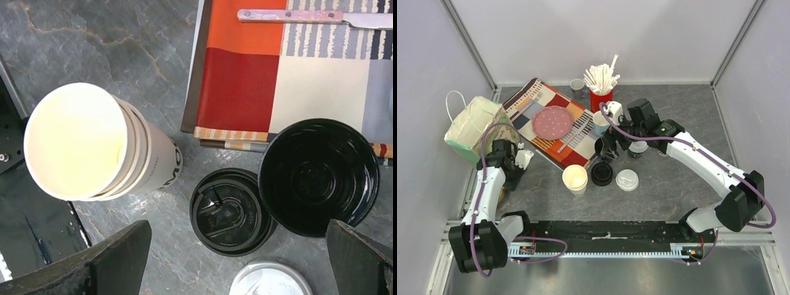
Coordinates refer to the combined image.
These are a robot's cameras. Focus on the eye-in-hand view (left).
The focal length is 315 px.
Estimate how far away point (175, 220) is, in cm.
36.8
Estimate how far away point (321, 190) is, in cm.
32.1
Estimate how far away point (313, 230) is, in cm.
24.2
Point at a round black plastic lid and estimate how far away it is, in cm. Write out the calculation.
Position in the image: (231, 212)
Opposite edges: (212, 172), (246, 254)
Span in pixels = sqrt((246 - 212)**2 + (254 - 172)**2) = 89 px
Actual span ~ 8.8 cm
Distance from the camera = focal length * actual span / span in pixels = 315 * 8.8 / 89 = 31.1 cm
